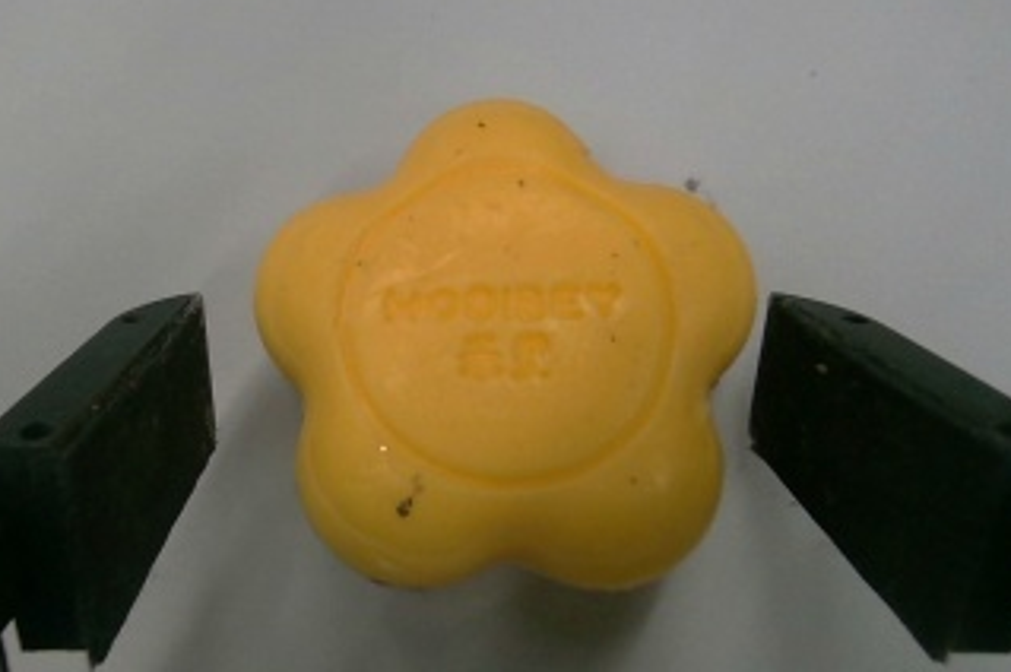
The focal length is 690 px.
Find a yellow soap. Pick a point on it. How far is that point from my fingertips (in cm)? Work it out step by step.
Where the fingertips would meet: at (467, 337), depth ≈ 11.4 cm
Yellow soap: at (505, 299), depth ≈ 8.2 cm
Forward = object depth - fingertip depth = 8.2 - 11.4 = -3.2 cm
Right of the fingertips ≈ 0.2 cm
Down from the fingertips ≈ -0.7 cm
Straight-line distance = sqrt(forward^2 + right^2 + down^2) = sqrt((-3.2)^2 + 0.2^2 + (-0.7)^2) = 3.3 cm
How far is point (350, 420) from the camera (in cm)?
8.0
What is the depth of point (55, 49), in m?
0.143
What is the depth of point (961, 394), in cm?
6.5
